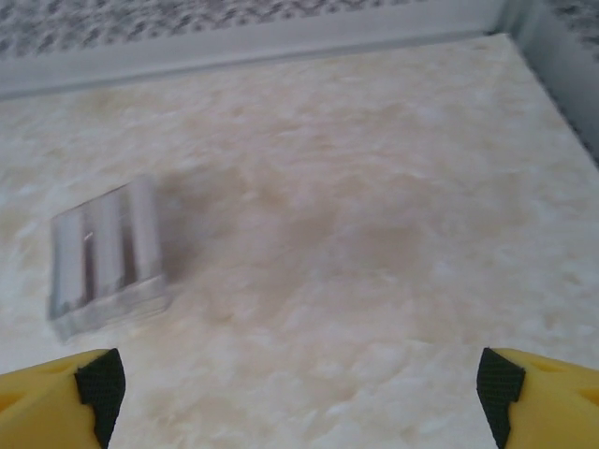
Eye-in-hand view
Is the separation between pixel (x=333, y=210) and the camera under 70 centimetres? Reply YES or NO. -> YES
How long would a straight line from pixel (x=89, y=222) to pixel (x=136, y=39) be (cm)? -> 30.6 centimetres
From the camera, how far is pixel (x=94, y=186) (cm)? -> 41.0 centimetres
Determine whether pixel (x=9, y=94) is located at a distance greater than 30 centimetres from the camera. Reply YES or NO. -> YES
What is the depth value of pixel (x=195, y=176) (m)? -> 0.407 metres
